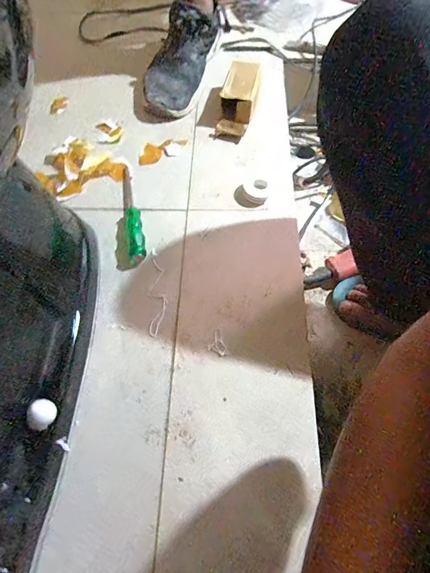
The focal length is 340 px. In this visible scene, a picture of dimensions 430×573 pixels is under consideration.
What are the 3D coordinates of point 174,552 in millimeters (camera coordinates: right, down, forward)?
(-39, 255, 328)

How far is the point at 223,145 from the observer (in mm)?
597

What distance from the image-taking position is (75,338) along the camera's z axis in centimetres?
41.7

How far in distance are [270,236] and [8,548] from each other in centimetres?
45.2

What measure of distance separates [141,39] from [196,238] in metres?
0.547

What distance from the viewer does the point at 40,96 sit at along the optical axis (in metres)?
0.662

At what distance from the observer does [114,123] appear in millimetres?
631

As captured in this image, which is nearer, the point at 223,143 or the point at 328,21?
the point at 223,143

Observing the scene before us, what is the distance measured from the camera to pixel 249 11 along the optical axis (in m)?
0.771

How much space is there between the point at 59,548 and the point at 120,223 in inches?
15.61

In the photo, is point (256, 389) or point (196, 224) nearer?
point (256, 389)

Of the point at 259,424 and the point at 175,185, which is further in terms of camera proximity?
the point at 175,185

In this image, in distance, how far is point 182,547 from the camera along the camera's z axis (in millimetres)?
329

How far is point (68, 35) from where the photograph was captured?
0.884m

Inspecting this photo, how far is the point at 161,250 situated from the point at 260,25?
613 mm

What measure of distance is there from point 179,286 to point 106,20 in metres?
0.720

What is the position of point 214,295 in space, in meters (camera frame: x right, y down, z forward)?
(-0.001, 0.012, 0.463)

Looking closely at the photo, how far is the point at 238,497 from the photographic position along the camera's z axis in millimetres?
352

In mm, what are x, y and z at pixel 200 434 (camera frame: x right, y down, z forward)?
(-17, 165, 381)

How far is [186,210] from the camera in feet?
1.742

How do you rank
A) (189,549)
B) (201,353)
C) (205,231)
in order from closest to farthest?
(189,549) < (201,353) < (205,231)

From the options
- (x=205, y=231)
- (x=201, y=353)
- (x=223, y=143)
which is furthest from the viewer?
(x=223, y=143)

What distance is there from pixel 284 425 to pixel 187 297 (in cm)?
19.8
